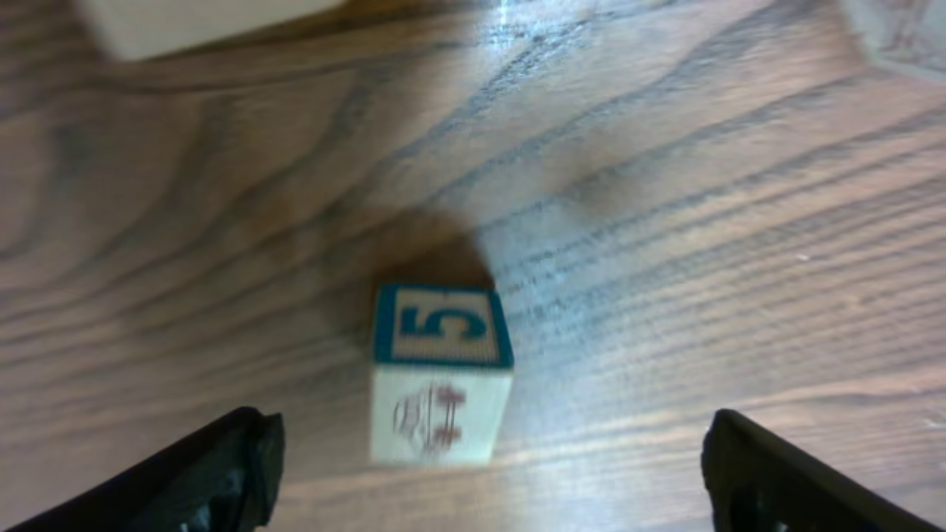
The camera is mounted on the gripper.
Q: What forward advance puts the fingertips level with the cream picture cube located at 441,379?
A: 0.6 cm
Q: Shift the hand to face the cream picture cube located at 441,379: how much over and up or down?
A: 0.6 cm to the left, 0.9 cm up
